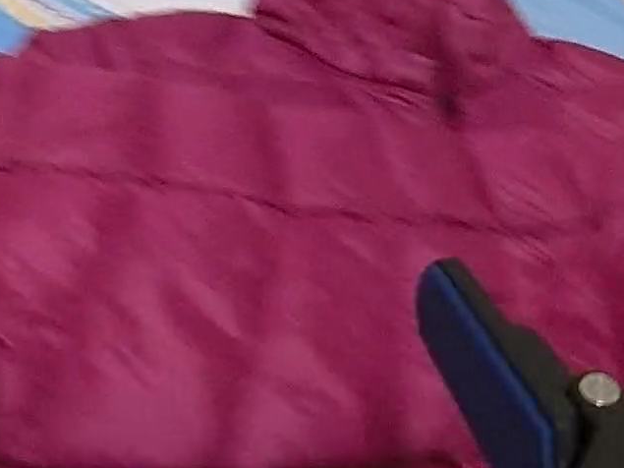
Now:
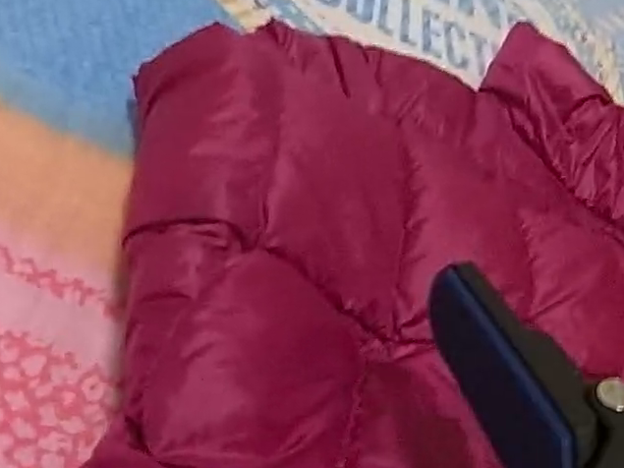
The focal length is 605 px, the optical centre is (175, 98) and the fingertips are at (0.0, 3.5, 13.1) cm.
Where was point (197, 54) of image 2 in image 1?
out of view
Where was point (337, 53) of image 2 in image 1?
[97, 36]
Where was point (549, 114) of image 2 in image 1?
[303, 12]
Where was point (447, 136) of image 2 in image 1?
[199, 65]
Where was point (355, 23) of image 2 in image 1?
out of view
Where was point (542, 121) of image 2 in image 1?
[297, 20]
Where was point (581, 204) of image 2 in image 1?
[345, 78]
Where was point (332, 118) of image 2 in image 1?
[88, 91]
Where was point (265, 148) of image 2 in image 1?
[27, 131]
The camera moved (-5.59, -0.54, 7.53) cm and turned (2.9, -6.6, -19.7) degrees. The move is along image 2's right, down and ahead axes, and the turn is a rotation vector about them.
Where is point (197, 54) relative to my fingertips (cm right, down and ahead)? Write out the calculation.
Same point in image 1: out of view, so can't triangulate
Depth ~ 18.5 cm
Right of the camera = (x - centre x) * depth / focal length = (197 - 175) * 18.5 / 605 = 0.7 cm
Down from the camera = (y - centre y) * depth / focal length = (54 - 98) * 18.5 / 605 = -1.3 cm
From the fingertips = (right, down, depth) - fingertips = (0.7, -1.3, 18.5) - (0.0, 3.5, 13.1) = (0.7, -4.8, 5.4) cm
Between the fingers? no
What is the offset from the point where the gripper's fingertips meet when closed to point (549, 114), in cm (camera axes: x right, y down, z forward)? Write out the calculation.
Same point in image 1: (303, 12)
Lens distortion: too large to triangulate
Depth ~ 24.0 cm
Right of the camera ~ 17.2 cm
Down from the camera ~ 0.7 cm
From the fingertips = (right, down, depth) - fingertips = (17.2, 0.7, 24.0) - (0.0, 3.5, 13.1) = (17.2, -2.8, 10.9) cm
Between the fingers? no
